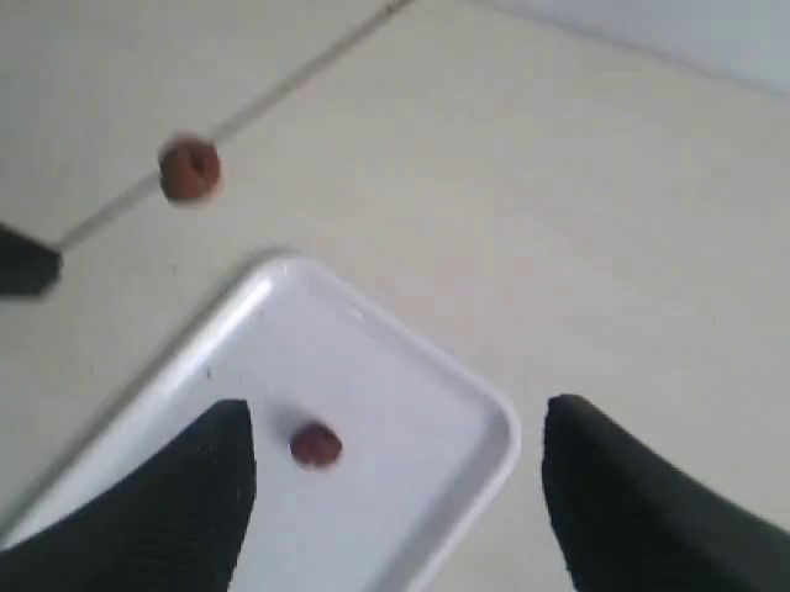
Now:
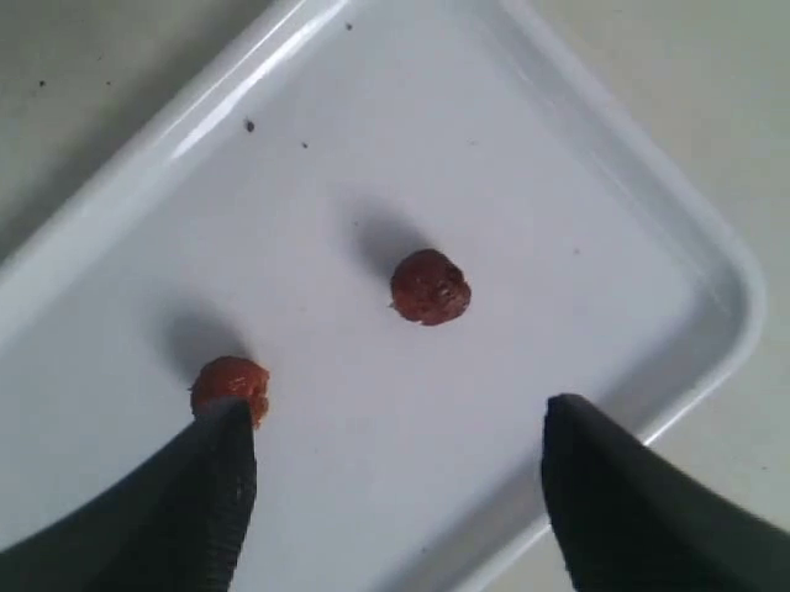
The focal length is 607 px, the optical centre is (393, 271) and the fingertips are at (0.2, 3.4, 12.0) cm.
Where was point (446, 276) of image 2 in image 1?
[324, 438]
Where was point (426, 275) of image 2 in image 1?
[311, 439]
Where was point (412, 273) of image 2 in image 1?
[303, 440]
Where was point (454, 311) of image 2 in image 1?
[333, 456]
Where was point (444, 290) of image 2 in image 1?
[325, 445]
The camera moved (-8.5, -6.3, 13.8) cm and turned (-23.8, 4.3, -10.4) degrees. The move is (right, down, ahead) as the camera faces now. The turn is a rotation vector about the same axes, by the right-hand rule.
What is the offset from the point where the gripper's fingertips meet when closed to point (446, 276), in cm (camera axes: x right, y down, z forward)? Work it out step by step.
Match in image 1: (324, 438)
Lens distortion: small
Corrected for the turn = (324, 438) rotated by (23.8, -4.3, 10.4) degrees = (273, 164)
Shift in x = 273 - 446 = -173 px
Pixels from centre = 273 - 393 = -120 px
Depth = (focal length * move right - pixels from centre * move ahead) / shift = (607 * (-8.5) - (-120) * 13.8) / (-173) = (-5159.5 - (-1656)) / (-173) = -3503.5 / (-173) = 20.3 cm
Right of the camera = (x - centre x) * depth / focal length = (446 - 393) * 20.3 / 607 = 1.8 cm
Down from the camera = (y - centre y) * depth / focal length = (276 - 271) * 20.3 / 607 = 0.2 cm
Offset = (right, down, depth) - fingertips = (1.8, 0.2, 20.3) - (0.2, 3.4, 12.0) = (1.6, -3.2, 8.3) cm
Would the fingertips close on that exact spot? no
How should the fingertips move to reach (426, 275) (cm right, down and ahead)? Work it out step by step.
Match in image 1: (311, 439)
Lens distortion: small
Corrected for the turn = (311, 439) rotated by (23.8, -4.3, 10.4) degrees = (260, 162)
Shift in x = 260 - 426 = -166 px
Pixels from centre = 260 - 393 = -133 px
Depth = (focal length * move right - pixels from centre * move ahead) / shift = (607 * (-8.5) - (-133) * 13.8) / (-166) = (-5159.5 - (-1835.4)) / (-166) = -3324.1 / (-166) = 20.0 cm
Right of the camera = (x - centre x) * depth / focal length = (426 - 393) * 20.0 / 607 = 1.1 cm
Down from the camera = (y - centre y) * depth / focal length = (275 - 271) * 20.0 / 607 = 0.1 cm
Offset = (right, down, depth) - fingertips = (1.1, 0.1, 20.0) - (0.2, 3.4, 12.0) = (0.9, -3.3, 8.0) cm
Would the fingertips close on that exact spot? no
